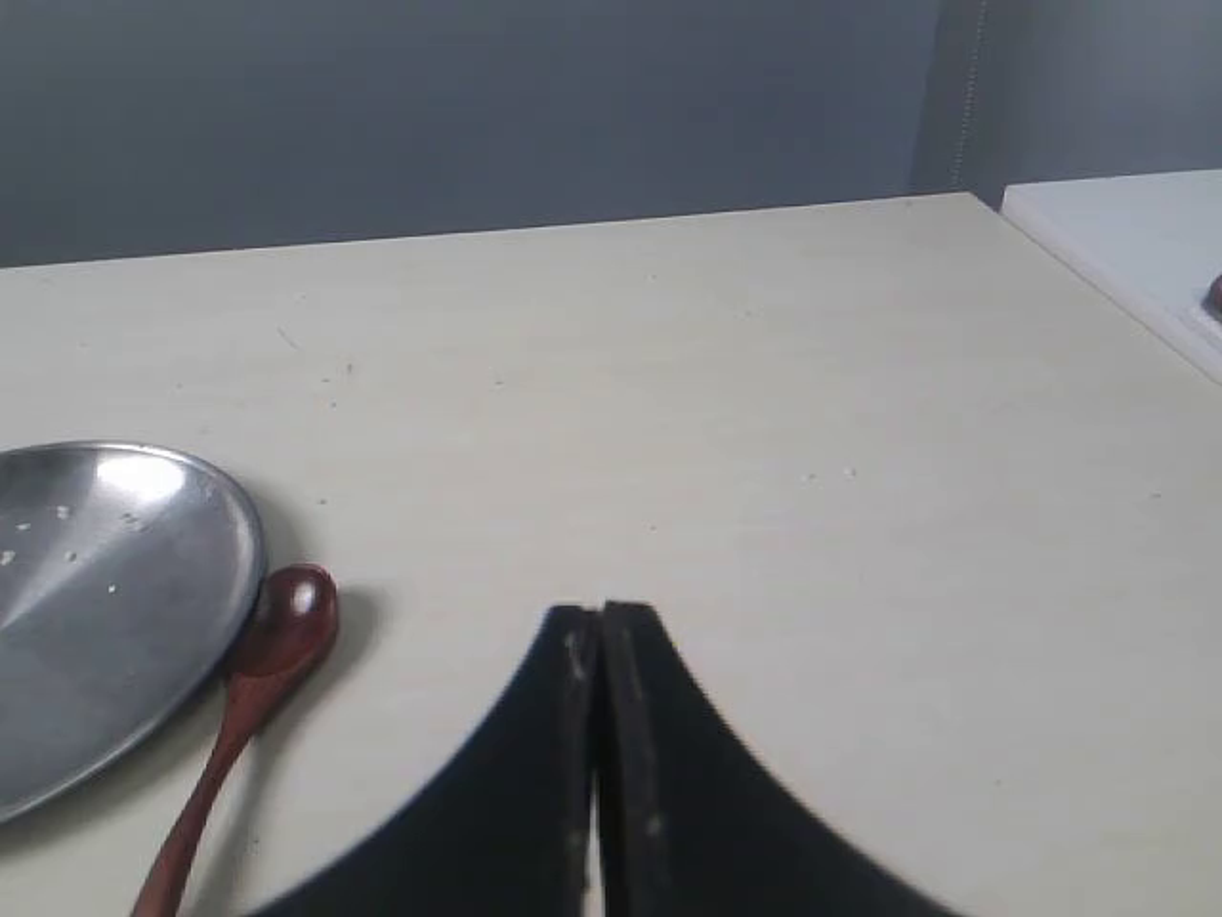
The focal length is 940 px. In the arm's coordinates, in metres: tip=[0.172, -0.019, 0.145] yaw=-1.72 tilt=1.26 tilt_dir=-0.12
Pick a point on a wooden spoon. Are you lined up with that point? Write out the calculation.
Wooden spoon: at (291, 631)
Where the gripper would land if it went straight down: below the picture
Gap right in the picture ≈ -0.121 m
Gap up in the picture ≈ 0.146 m
Picture right, in the arm's axes = (cos(yaw), sin(yaw)) = (cos(-1.72), sin(-1.72)) = (-0.149, -0.989)
Picture up, in the arm's axes = (-sin(yaw), cos(yaw)) = (0.989, -0.149)
Move = gap right × picture right + gap up × picture up = -0.121 × (-0.149, -0.989) + 0.146 × (0.989, -0.149) = (0.162, 0.098) m
Target = tip + move = (0.172, -0.019) + (0.162, 0.098) = (0.334, 0.079) m
Distance to move = √(0.162² + 0.098²) = 0.189 m
Lined up (within 0.02 m)? 0.189 ≥ 0.02, so no
